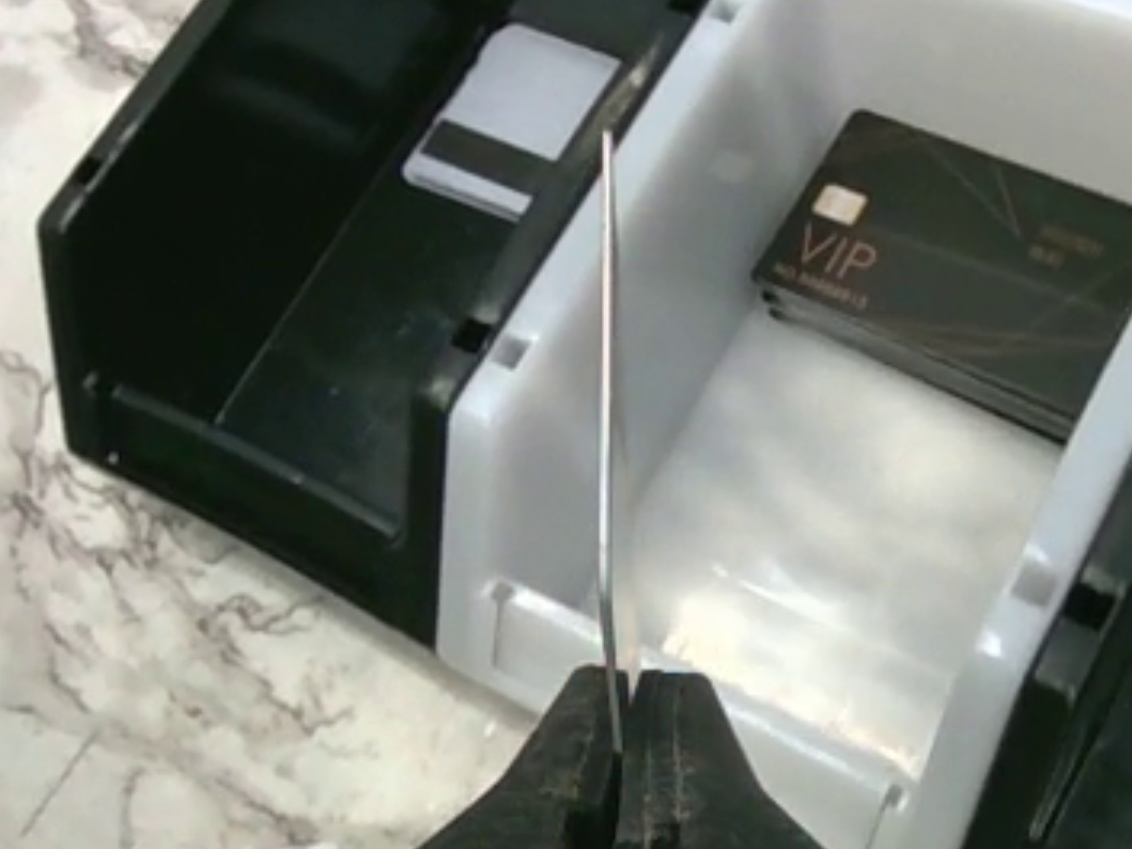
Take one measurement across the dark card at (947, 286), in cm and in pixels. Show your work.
Actual span ≈ 5.7 cm
Edges: (908, 373), (1005, 160)
Span in the image = √((1005 − 908)² + (373 − 160)²) = 234 px
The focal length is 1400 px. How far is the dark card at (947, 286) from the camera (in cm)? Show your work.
Depth = focal length × actual span / span in the image = 1400 × 5.7 / 234 = 34.1 cm
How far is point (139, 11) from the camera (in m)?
0.445
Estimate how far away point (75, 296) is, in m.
0.322
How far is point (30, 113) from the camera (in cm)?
43.9
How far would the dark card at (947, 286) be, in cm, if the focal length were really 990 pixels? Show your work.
Depth = focal length × actual span / span in the image = 990 × 5.7 / 234 = 24.1 cm
